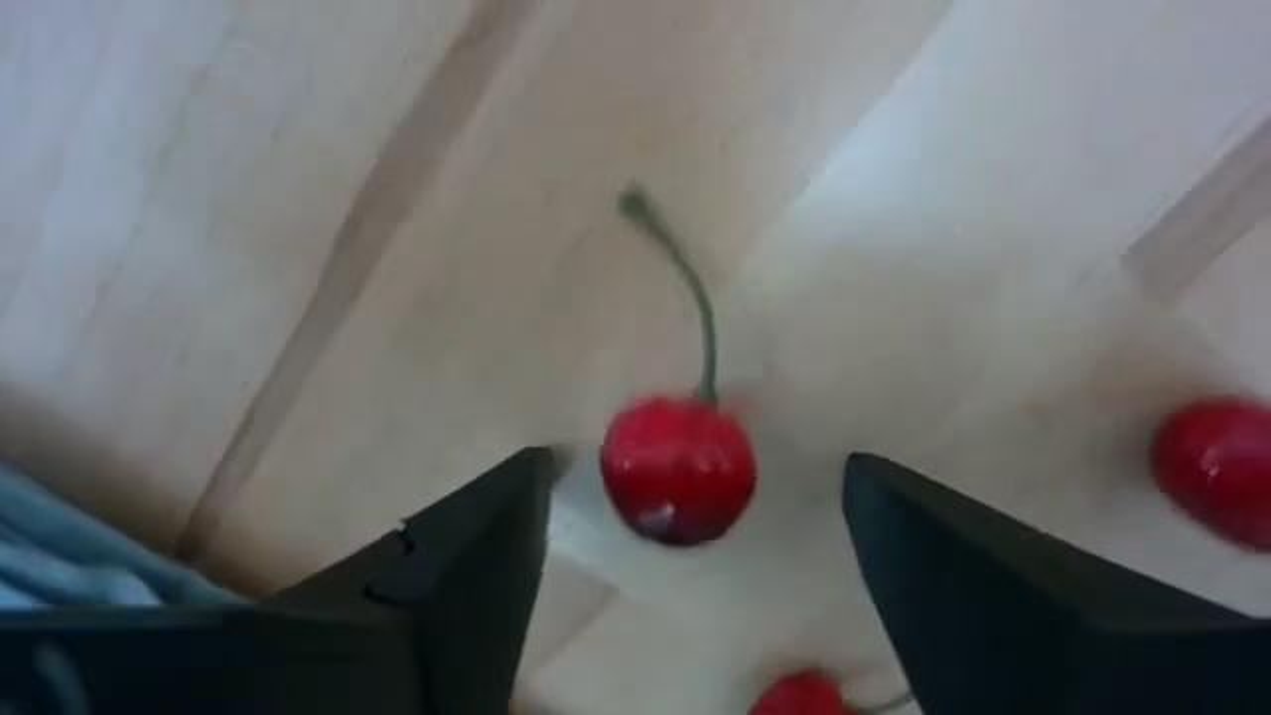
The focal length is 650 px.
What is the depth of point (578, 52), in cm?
8.6
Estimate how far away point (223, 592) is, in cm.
11.3
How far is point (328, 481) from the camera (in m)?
0.112
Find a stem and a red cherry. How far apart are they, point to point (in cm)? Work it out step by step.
Stem: at (638, 211), depth ≈ 9.4 cm
Red cherry: at (1212, 447), depth ≈ 9.3 cm
Offset in the image plane ≈ 9.1 cm
Depth offset = 9.4 − 9.3 = 0.1 cm
Straight-line distance = √(offset in the image plane² + depth offset²) = √(9.1² + 0.1²) = 9.1 cm
